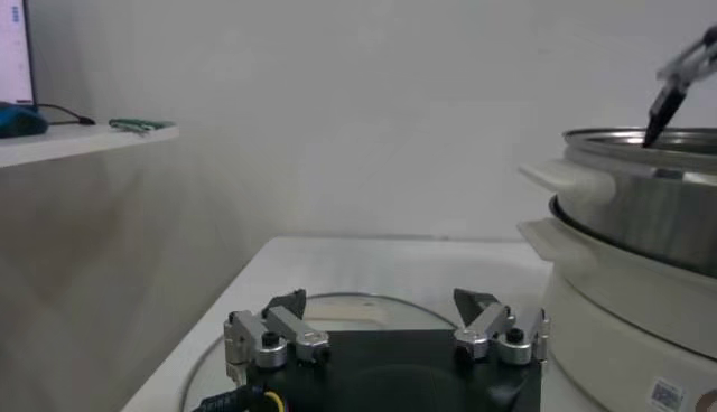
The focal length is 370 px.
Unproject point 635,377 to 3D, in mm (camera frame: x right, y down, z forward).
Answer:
(200, 123, 266)

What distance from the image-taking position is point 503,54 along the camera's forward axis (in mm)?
587

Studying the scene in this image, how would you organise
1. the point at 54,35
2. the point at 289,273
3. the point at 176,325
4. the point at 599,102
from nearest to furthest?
the point at 289,273
the point at 599,102
the point at 54,35
the point at 176,325

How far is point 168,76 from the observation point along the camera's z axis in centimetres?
64.4

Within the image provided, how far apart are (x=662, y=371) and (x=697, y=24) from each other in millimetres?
574

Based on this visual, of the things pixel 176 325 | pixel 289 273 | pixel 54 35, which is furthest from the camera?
pixel 176 325

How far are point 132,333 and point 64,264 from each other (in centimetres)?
20.1

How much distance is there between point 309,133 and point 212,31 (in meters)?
0.233

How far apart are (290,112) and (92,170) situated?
16.18 inches

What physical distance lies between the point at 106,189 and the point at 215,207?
0.721ft

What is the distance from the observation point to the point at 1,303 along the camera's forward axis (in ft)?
2.652

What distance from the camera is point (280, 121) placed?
649mm

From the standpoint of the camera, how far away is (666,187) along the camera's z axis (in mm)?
230

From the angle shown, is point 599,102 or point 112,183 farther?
point 112,183

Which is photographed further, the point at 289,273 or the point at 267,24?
the point at 267,24

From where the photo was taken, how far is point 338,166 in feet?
2.173

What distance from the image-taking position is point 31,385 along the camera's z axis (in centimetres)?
87.5

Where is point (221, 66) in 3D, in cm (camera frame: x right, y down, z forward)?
(-24.3, -24.6, 63.1)

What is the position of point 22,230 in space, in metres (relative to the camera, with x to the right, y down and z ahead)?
(-0.698, 0.042, 0.750)

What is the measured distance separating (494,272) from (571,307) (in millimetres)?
233

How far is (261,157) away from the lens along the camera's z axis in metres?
0.670

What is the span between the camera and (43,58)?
2.138 feet

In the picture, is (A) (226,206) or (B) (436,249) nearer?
(B) (436,249)
